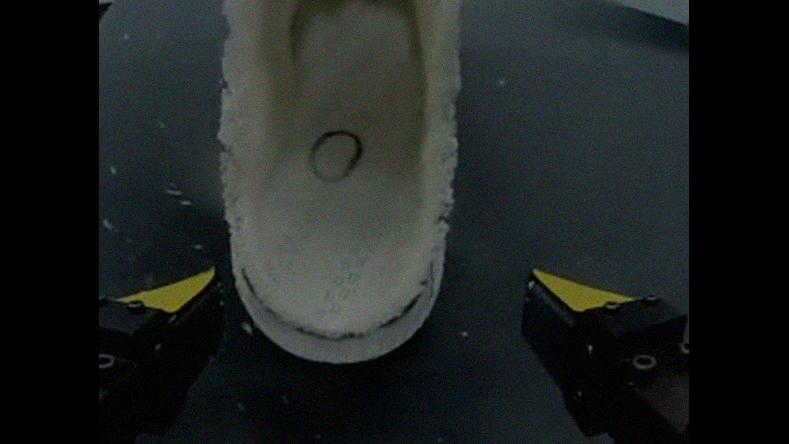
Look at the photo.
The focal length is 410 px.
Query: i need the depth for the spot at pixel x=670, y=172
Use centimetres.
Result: 22.6 centimetres
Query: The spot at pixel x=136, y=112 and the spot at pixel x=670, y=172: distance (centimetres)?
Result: 33.0 centimetres
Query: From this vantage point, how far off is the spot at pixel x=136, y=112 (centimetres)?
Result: 18.6 centimetres
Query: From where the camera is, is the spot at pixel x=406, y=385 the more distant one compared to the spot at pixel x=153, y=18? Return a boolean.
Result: false
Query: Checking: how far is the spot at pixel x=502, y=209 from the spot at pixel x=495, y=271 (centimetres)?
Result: 3.4 centimetres
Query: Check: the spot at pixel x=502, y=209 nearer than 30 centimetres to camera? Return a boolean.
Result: true
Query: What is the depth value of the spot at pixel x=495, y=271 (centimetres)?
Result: 17.4 centimetres
